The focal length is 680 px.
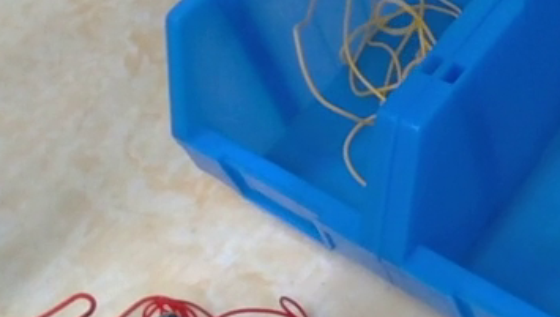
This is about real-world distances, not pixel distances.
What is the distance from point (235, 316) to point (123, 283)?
8.1 centimetres

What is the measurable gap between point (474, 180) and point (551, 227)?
6.1 centimetres

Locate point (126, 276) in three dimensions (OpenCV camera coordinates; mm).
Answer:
(-89, 72, 423)

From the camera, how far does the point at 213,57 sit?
383 millimetres

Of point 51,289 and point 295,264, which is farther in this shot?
point 51,289

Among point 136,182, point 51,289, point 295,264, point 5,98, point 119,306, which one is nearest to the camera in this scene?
point 295,264

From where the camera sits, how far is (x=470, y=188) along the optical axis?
313 millimetres

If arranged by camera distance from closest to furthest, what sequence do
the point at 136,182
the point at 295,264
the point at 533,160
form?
the point at 533,160
the point at 295,264
the point at 136,182

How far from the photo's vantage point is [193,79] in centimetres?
37.8

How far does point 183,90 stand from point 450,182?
15.6 cm

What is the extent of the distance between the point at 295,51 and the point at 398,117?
163 mm

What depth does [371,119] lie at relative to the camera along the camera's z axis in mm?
415

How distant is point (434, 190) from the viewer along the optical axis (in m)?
0.288

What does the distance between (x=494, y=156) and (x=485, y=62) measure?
0.196 ft

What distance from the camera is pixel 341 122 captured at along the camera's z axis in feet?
1.412

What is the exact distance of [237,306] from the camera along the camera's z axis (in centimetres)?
38.2

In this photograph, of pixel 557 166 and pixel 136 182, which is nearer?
pixel 557 166

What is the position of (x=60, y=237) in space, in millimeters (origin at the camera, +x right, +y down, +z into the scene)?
(-138, 52, 463)

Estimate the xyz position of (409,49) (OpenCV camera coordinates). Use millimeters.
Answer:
(85, -70, 443)

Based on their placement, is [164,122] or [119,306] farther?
[164,122]

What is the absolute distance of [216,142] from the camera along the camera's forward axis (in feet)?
1.257

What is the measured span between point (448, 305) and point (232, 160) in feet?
0.467

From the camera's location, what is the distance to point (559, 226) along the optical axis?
13.18 inches
